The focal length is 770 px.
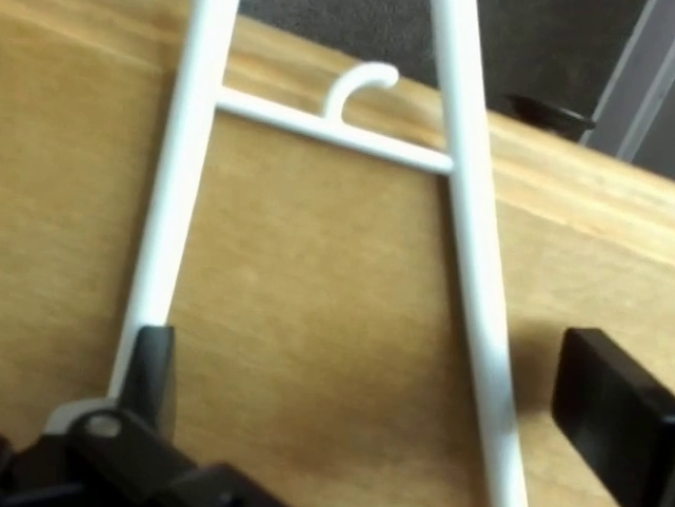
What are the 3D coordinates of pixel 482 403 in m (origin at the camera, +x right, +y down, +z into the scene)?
(0.030, 0.032, 0.171)

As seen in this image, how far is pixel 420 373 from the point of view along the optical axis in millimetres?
170

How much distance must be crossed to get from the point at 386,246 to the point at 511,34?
780 millimetres

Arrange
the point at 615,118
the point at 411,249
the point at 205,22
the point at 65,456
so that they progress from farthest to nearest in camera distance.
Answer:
1. the point at 615,118
2. the point at 411,249
3. the point at 205,22
4. the point at 65,456

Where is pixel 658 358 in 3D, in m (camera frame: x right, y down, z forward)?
(0.067, 0.023, 0.177)

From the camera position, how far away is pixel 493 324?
166mm

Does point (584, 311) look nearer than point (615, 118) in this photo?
Yes

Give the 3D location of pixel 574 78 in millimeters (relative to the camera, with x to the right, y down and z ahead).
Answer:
(254, -191, 904)

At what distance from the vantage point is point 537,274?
0.551 ft

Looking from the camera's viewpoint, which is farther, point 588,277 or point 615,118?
point 615,118

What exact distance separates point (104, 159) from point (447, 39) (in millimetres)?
70

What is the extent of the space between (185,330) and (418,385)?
2.04 inches

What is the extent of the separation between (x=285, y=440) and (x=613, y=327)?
7.3 centimetres

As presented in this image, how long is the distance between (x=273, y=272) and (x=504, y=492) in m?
0.072

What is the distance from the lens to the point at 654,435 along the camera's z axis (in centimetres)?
13.4

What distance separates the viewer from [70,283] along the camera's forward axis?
6.07 inches

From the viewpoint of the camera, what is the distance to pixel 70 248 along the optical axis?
0.152m

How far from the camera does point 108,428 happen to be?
111mm

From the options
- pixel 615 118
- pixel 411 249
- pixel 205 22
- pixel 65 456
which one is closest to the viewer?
pixel 65 456

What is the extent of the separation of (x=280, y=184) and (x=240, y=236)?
1.3 centimetres

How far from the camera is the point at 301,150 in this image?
154 millimetres

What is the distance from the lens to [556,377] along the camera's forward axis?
171 millimetres

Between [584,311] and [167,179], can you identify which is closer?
[167,179]
